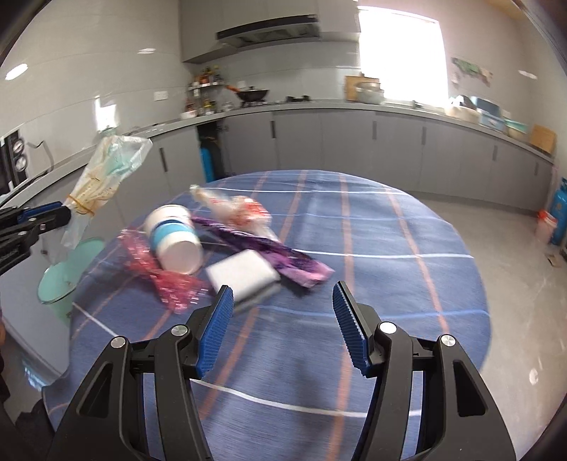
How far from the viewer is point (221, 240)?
310 mm

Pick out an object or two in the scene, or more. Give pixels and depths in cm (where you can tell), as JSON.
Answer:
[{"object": "purple wrapper", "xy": [273, 252], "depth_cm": 26.0}, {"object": "pink wrapper", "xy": [160, 273], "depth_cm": 21.5}, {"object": "teal trash bin", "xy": [64, 273]}, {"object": "clear red-printed bag", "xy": [230, 209]}, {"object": "blue gas cylinder", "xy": [559, 212]}, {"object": "blue plaid tablecloth", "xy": [372, 283], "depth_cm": 21.1}]

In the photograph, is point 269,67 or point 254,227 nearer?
point 254,227

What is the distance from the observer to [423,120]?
1302mm

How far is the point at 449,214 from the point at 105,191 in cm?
202.5

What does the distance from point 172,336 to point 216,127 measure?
6.684ft

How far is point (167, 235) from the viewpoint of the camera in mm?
235

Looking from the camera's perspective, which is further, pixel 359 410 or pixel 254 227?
pixel 254 227

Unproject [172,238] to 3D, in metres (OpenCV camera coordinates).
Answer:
(-0.124, 0.007, 0.231)

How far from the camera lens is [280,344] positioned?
6.51 inches

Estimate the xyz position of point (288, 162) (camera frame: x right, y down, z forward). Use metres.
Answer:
(0.068, -0.602, 1.818)

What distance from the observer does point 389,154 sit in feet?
5.078

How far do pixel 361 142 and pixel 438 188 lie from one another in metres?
0.837

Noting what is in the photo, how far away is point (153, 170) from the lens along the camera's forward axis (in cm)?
105.3

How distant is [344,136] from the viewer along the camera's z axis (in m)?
1.577

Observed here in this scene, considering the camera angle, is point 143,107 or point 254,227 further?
point 143,107

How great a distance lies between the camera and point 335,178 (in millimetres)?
468

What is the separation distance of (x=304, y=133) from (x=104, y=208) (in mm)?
1503
